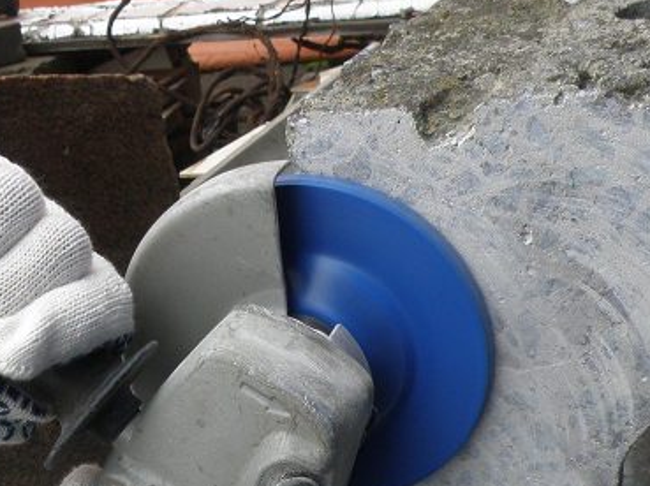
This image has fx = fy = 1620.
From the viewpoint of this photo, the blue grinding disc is 577 millimeters away.
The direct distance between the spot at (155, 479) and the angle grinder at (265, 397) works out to 50 millimeters.
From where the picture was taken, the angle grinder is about 540 millimeters away.
